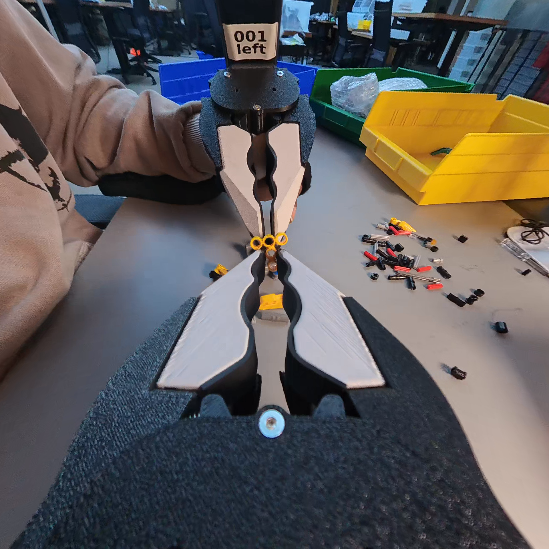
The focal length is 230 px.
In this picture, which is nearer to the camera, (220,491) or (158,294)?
(220,491)

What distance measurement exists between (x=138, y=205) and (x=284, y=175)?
23.6 centimetres

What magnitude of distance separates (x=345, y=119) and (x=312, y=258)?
1.289 feet

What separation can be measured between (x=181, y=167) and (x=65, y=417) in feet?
0.912

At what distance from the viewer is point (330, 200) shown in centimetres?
34.6

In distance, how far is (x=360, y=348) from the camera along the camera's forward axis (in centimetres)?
7.4

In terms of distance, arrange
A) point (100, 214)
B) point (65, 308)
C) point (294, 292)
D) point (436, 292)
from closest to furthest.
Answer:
point (294, 292) → point (65, 308) → point (436, 292) → point (100, 214)

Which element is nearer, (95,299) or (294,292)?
(294,292)

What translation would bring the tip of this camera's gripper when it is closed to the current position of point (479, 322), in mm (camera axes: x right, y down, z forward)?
(192, 59, 63)

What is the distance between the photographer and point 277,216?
0.159m

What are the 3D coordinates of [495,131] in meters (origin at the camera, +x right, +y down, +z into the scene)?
(0.448, -0.291, 0.468)

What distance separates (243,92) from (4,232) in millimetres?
206

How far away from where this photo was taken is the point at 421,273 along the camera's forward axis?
10.04 inches

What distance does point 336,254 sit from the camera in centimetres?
26.6

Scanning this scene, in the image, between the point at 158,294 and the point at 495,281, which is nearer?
the point at 158,294

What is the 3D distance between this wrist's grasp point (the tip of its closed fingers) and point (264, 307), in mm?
74

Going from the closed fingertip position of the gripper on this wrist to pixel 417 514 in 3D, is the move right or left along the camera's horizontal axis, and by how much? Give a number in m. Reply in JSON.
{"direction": "right", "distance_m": 0.025}

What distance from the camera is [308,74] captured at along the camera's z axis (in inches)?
19.67

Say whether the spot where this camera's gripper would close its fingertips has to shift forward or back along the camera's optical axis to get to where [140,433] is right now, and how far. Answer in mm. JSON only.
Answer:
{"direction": "back", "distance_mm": 99}

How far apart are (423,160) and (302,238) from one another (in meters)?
0.368

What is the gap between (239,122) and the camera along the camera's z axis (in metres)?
0.184

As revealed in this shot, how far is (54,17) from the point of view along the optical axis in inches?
88.20

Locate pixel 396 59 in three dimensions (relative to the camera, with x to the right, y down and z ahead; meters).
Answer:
(1.521, -2.670, 2.866)

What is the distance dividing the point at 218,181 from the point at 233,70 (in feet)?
0.491

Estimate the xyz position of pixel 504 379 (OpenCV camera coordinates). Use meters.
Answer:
(0.181, 0.083, 0.181)

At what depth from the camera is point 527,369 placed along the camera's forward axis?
0.188 m

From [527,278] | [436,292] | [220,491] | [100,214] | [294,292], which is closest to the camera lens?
[220,491]
